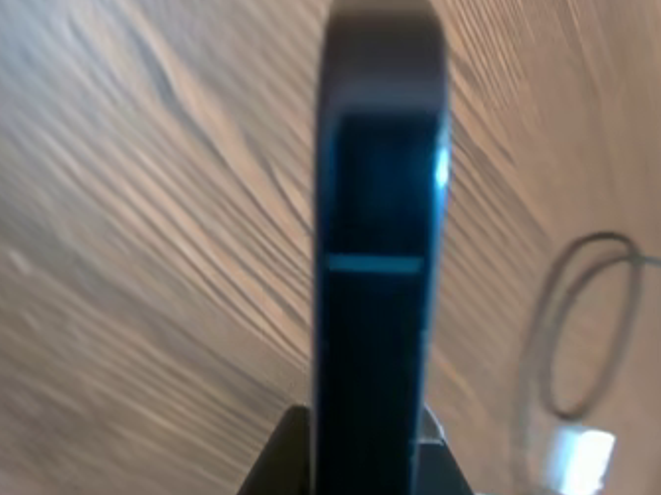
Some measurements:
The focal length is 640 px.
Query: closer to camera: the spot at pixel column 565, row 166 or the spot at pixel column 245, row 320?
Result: spot at pixel column 245, row 320
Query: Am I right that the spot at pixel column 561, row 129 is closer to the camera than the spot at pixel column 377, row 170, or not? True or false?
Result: false
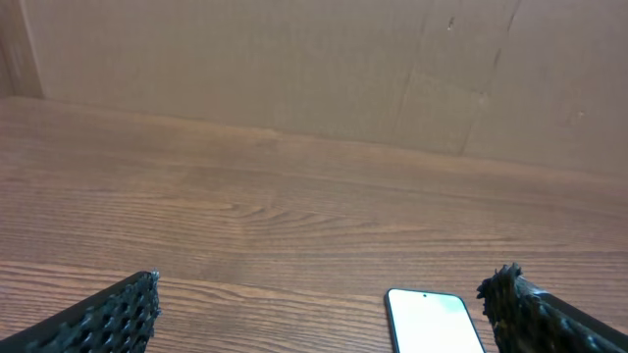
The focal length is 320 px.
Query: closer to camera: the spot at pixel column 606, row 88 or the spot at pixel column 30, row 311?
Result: spot at pixel column 30, row 311
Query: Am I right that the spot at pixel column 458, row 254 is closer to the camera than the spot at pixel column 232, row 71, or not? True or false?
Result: true
